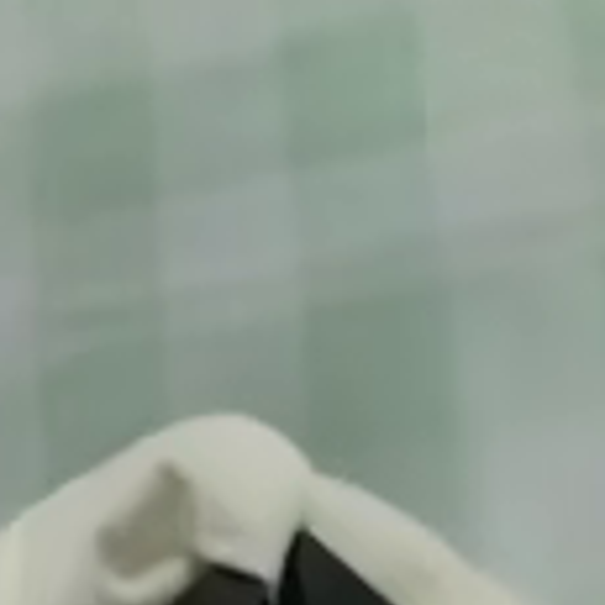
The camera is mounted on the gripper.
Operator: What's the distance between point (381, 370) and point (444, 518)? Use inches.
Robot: 1.6
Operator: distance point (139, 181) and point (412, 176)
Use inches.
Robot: 3.0
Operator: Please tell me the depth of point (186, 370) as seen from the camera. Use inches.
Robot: 12.4
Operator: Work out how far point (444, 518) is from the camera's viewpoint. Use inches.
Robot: 11.4
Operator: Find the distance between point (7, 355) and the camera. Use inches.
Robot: 13.0
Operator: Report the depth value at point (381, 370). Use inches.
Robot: 11.9
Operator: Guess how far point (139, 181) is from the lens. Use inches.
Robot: 13.0
